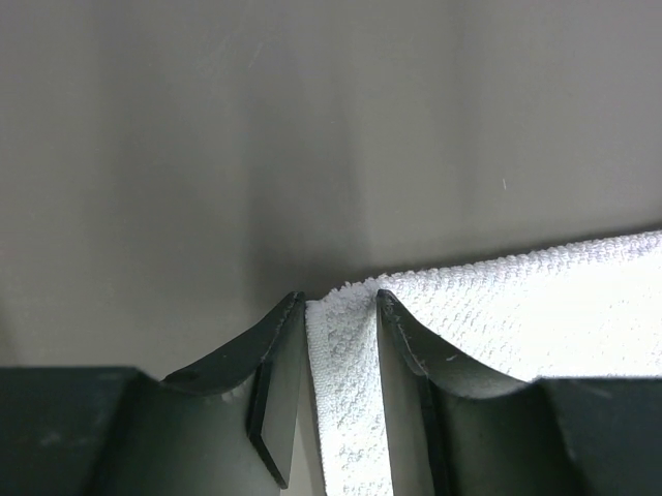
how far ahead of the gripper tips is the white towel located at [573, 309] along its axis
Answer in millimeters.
21 mm
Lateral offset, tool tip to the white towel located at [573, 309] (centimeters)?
11.2 cm right
